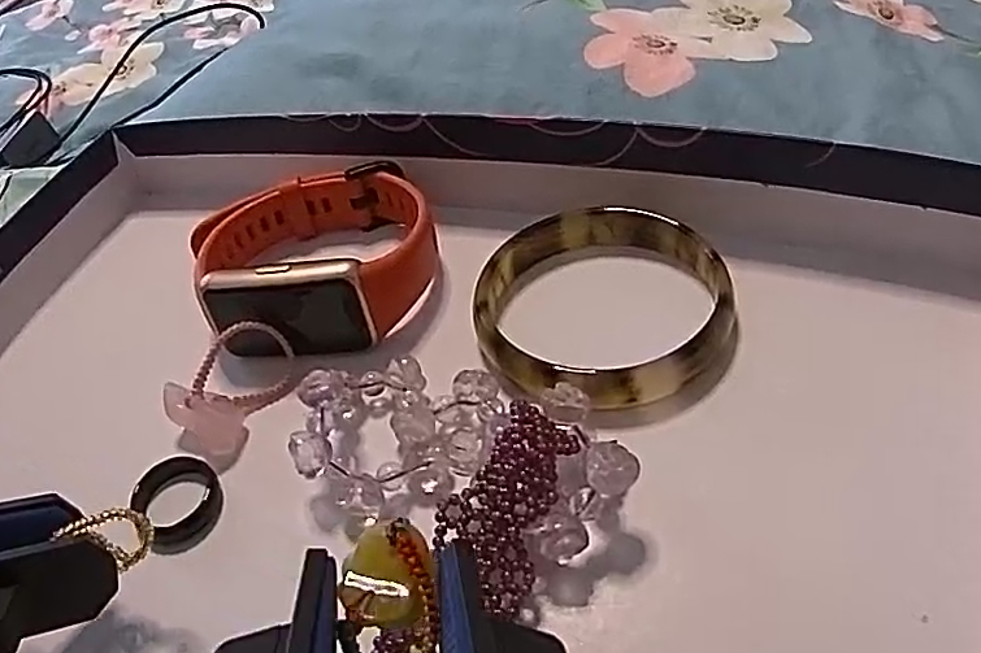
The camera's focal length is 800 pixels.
In a y-up frame laid over the photo, is the y component of the offset vector from the yellow pendant at column 387, row 570 toward the orange watch at column 329, row 307 negative or positive? Answer: Positive.
Taking image rows numbered from the bottom, is the row of the orange watch at column 329, row 307 minus the row of the yellow pendant at column 387, row 570 negative or positive? Answer: Positive.
Suppose a leash fixed at the camera lets a toy go as far as the orange watch at column 329, row 307 at most. Could the toy get to the yellow pendant at column 387, row 570? Answer: Yes.
